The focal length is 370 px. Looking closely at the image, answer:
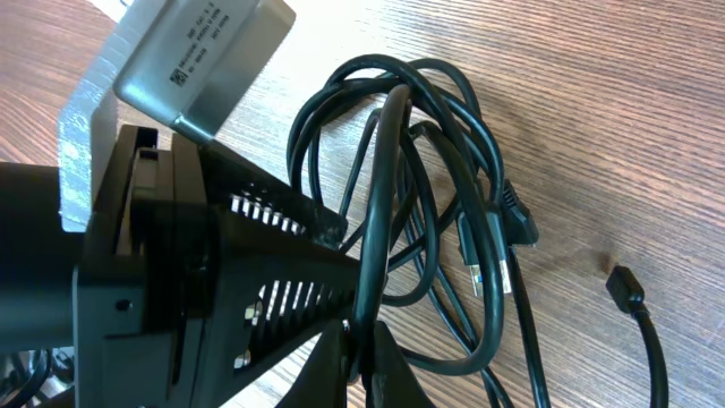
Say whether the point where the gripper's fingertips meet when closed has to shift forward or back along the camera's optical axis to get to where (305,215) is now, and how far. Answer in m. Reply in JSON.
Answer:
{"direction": "forward", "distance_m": 0.073}

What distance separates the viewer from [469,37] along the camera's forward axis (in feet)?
0.704

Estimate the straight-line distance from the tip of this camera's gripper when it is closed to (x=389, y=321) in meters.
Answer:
0.176

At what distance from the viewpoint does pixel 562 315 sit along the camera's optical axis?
0.703 feet

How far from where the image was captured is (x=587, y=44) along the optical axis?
191 millimetres

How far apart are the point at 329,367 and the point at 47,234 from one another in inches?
3.29

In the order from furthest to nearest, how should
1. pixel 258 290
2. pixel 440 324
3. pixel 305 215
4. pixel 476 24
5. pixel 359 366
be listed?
1. pixel 440 324
2. pixel 476 24
3. pixel 305 215
4. pixel 258 290
5. pixel 359 366

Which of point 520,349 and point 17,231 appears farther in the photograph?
point 520,349

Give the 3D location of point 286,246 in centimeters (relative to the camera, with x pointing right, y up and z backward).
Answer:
(-2.2, -1.3, -11.2)

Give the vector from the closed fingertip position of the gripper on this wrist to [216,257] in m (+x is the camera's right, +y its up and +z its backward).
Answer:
(-0.037, 0.020, -0.002)

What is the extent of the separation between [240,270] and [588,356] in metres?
0.212

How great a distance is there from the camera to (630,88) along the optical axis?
18.6 cm

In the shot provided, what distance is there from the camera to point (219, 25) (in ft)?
0.286

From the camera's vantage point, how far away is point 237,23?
0.291ft

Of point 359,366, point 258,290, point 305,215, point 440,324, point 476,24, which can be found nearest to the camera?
point 359,366

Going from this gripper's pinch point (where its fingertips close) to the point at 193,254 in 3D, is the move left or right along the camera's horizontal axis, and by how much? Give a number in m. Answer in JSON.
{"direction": "left", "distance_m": 0.045}

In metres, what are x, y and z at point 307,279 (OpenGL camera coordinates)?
(-0.017, -0.025, -0.119)

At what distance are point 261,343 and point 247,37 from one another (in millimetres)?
95

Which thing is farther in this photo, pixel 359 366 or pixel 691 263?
pixel 691 263

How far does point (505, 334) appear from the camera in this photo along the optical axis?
22.9 cm

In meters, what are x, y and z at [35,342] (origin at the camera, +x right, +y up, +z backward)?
(-0.086, -0.037, -0.097)

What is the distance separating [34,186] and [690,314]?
282 millimetres

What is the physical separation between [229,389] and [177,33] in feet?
0.339

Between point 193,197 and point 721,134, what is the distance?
233mm

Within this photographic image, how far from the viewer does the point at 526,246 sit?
217 millimetres

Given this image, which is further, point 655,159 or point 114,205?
point 655,159

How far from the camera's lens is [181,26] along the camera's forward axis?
0.275 ft
